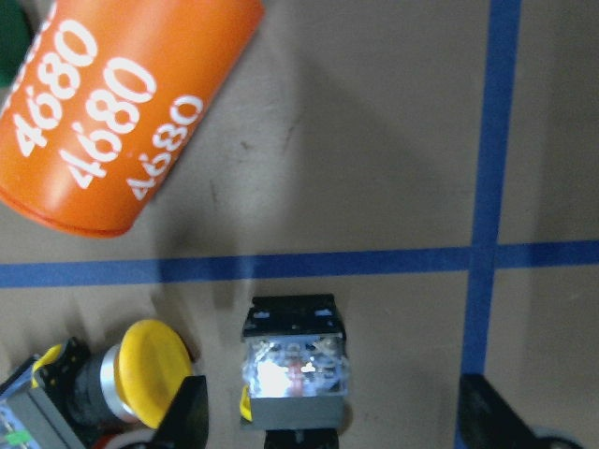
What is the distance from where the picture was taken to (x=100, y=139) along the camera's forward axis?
4.41 inches

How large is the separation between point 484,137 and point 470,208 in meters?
0.026

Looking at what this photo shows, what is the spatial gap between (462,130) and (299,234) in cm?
6.9

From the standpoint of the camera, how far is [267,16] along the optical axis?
141 millimetres

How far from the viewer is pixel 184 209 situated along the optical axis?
0.161 meters

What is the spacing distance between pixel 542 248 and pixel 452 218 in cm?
3.7

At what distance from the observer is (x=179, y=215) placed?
0.532ft

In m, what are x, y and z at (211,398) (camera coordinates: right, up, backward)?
(-0.040, -0.075, -0.187)

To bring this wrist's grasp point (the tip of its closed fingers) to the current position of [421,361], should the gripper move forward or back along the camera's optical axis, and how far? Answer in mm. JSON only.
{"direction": "forward", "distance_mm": 20}

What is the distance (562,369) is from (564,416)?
2.6cm

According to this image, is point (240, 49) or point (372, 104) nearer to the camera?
point (240, 49)

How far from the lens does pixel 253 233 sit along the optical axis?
0.538 feet

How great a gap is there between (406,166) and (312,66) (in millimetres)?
48

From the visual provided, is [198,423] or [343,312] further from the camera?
[343,312]

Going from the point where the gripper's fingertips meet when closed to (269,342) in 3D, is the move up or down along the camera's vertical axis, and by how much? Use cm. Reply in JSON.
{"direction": "up", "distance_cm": 1.8}

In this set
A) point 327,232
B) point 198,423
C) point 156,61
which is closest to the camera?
point 156,61

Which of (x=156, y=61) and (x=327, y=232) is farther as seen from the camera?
(x=327, y=232)

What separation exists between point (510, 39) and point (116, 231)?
0.462ft

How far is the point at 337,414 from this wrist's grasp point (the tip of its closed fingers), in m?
0.012

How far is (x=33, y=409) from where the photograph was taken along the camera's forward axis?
0.149m

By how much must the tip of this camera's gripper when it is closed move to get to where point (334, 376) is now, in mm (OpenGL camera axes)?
(-1, 7, 13)

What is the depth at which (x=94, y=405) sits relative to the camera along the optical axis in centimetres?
15.0

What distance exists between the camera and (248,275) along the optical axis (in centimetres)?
16.9

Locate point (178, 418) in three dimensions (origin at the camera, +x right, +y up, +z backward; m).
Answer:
(-0.034, -0.053, -0.117)

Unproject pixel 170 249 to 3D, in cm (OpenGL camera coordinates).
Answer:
(-5.1, -1.0, -16.6)

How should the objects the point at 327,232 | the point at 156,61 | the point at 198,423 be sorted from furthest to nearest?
the point at 327,232, the point at 198,423, the point at 156,61

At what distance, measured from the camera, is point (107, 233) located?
129 mm
